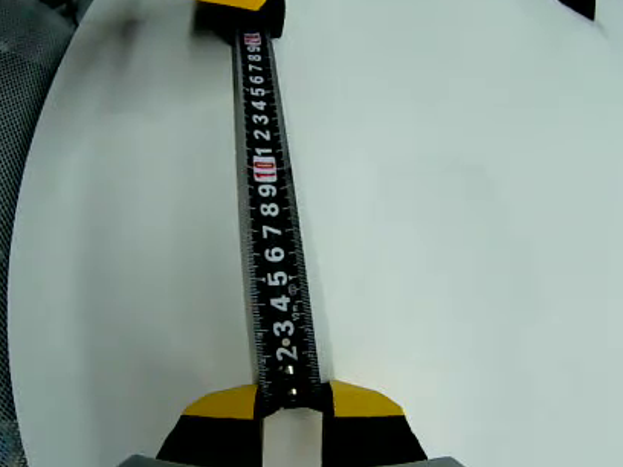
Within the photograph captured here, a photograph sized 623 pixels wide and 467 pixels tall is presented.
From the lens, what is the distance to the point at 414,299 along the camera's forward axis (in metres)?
0.139

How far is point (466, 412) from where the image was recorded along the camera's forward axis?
0.405 feet

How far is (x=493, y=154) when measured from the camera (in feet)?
0.530

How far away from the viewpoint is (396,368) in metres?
0.130

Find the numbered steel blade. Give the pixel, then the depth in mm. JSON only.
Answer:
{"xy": [267, 215], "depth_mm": 128}

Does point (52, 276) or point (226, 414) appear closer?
point (226, 414)

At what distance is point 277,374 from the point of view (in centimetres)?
10.6

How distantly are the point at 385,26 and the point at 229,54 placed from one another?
11.1 centimetres

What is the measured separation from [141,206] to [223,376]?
0.309 ft

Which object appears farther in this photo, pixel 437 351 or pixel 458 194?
pixel 458 194

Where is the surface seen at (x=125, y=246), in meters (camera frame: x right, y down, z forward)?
(-0.094, 0.007, 0.145)

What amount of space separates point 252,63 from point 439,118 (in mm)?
109

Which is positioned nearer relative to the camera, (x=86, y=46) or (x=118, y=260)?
(x=118, y=260)

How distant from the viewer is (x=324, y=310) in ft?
0.451

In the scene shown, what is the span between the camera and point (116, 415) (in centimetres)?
11.9

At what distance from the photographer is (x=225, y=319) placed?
136 millimetres

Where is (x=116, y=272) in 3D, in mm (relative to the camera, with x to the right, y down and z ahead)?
(-97, 20, 141)

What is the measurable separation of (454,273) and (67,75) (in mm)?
310
